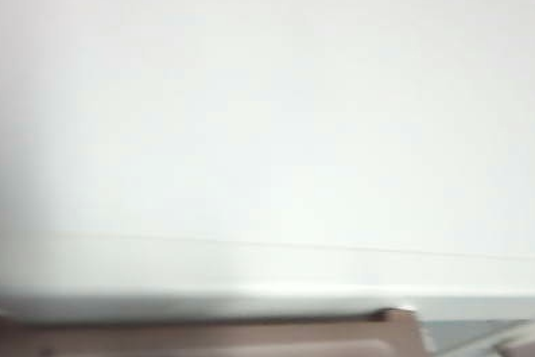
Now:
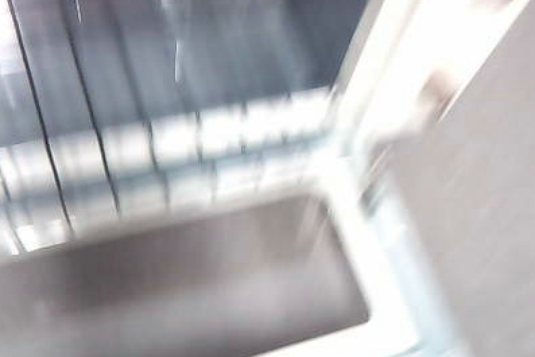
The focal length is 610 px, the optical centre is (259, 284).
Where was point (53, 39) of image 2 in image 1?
hidden
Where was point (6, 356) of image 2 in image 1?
out of view
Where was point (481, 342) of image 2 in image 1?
out of view
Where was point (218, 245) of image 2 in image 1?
out of view
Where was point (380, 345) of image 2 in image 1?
out of view
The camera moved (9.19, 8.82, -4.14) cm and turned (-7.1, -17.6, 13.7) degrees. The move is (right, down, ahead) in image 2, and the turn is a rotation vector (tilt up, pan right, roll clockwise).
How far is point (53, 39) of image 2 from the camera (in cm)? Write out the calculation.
In image 1: hidden, so can't triangulate
Estimated depth ≈ 36.3 cm
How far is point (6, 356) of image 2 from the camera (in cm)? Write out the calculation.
In image 1: out of view, so can't triangulate
Estimated depth ≈ 33.5 cm
